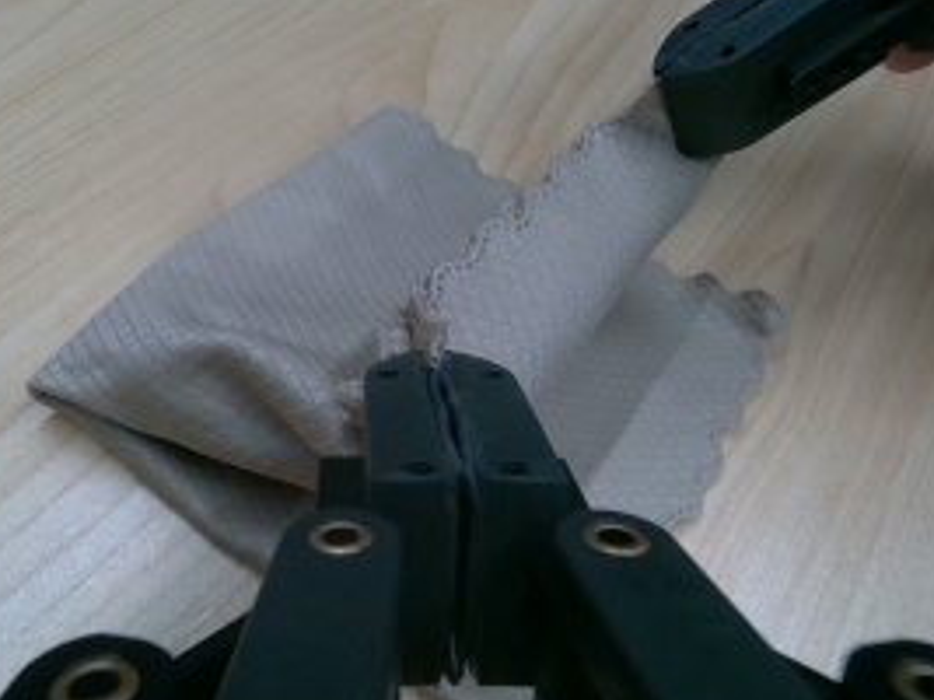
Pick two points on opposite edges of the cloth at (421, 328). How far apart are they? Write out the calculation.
True span ≈ 16.9 cm
Edge pixels: (41, 367), (769, 294)
Span in pixels = √((769 − 41)² + (367 − 294)²) = 732 px
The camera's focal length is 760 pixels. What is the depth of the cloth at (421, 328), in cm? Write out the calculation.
Distance from the camera = focal length × true span / span in pixels = 760 × 16.9 / 732 = 17.5 cm
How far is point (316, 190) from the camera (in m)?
0.197
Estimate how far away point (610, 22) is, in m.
0.267
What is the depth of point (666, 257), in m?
0.204
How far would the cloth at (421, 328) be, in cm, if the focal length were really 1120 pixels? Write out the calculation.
Distance from the camera = focal length × true span / span in pixels = 1120 × 16.9 / 732 = 25.9 cm
